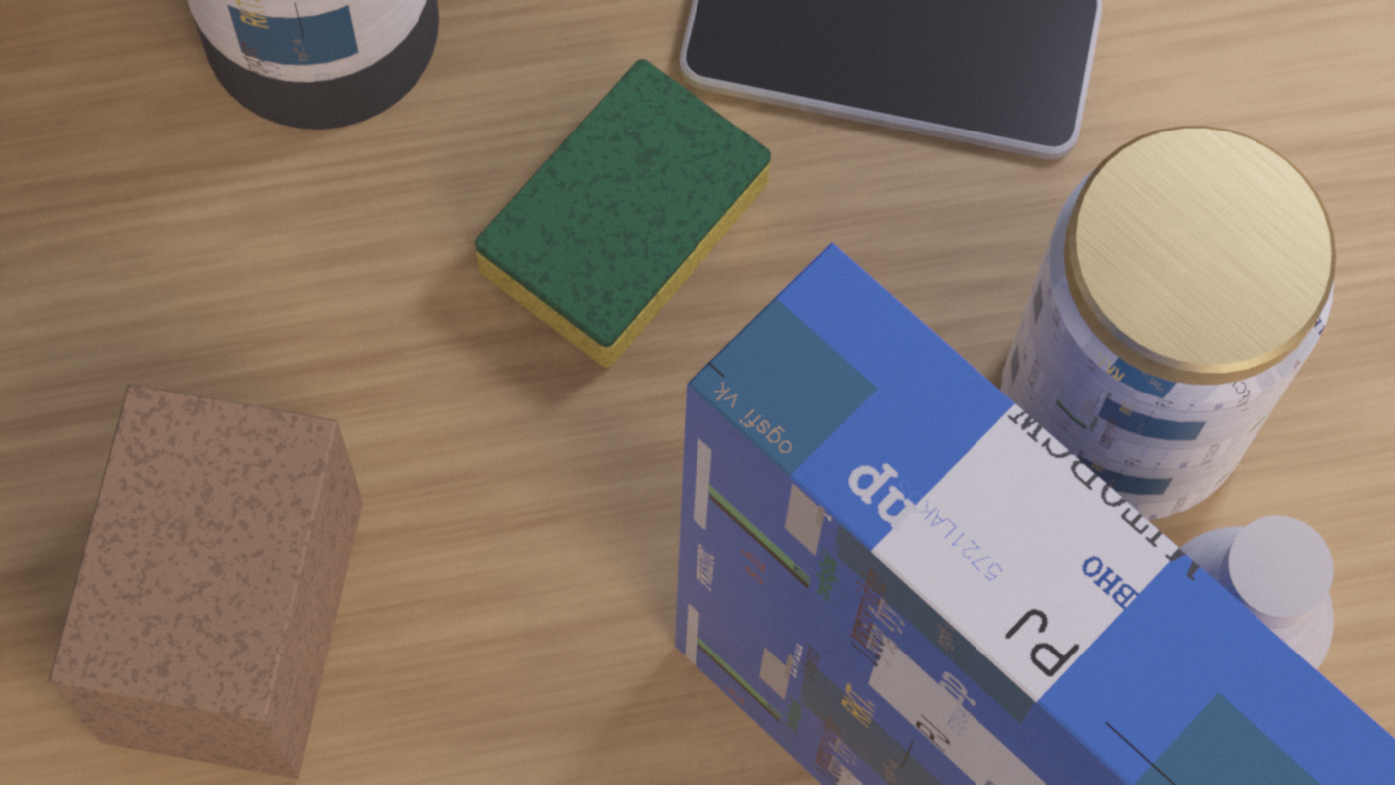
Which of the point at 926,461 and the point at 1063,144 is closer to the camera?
the point at 926,461

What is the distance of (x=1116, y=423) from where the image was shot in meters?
0.88

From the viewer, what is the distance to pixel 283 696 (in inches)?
34.38

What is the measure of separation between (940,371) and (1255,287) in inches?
6.95

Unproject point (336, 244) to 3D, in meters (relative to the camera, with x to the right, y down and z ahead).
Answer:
(-0.130, -0.053, 0.997)

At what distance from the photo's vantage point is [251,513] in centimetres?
87.0

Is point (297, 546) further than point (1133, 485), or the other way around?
point (1133, 485)

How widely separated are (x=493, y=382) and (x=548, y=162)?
3.15 inches

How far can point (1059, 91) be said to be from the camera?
1014mm

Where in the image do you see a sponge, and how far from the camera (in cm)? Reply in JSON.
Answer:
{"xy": [623, 211], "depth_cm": 97.4}

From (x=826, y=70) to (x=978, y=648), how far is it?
0.39 m

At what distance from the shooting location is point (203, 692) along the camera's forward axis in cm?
85.0

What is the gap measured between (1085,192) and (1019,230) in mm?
157

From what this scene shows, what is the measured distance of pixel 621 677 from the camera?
0.94m

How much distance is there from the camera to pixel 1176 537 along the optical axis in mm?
966

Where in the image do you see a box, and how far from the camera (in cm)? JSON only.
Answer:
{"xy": [209, 581], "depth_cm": 86.2}

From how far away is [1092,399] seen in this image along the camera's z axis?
0.87 meters

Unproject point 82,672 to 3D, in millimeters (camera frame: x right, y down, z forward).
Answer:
(-189, 86, 852)

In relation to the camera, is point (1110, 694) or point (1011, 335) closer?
point (1110, 694)
